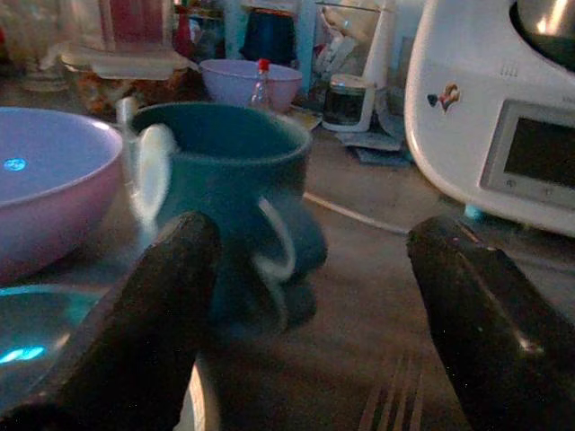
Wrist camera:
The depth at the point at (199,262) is 7.8 cm.
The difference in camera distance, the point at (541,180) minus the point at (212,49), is -32.2 cm.
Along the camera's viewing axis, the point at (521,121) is 25.9 cm out.
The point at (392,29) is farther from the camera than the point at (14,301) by 31.0 cm.
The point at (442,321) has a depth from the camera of 7.9 cm.
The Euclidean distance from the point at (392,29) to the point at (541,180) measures 29.0 cm.
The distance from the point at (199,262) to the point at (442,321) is 5.4 cm.
